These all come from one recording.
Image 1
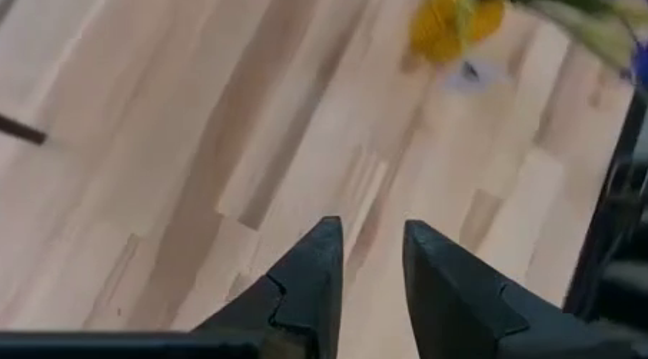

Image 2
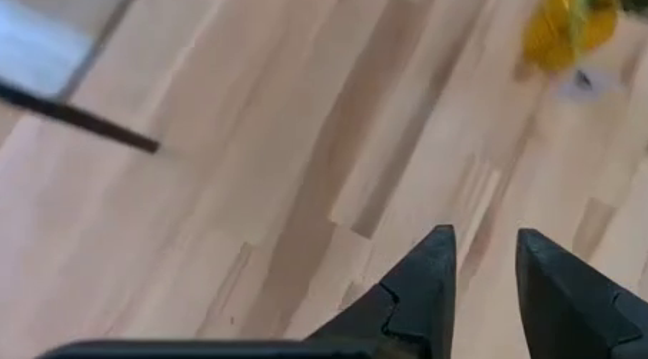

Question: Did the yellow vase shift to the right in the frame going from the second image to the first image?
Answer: no

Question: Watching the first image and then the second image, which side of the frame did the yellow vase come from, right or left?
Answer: left

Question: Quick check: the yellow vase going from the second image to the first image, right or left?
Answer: left

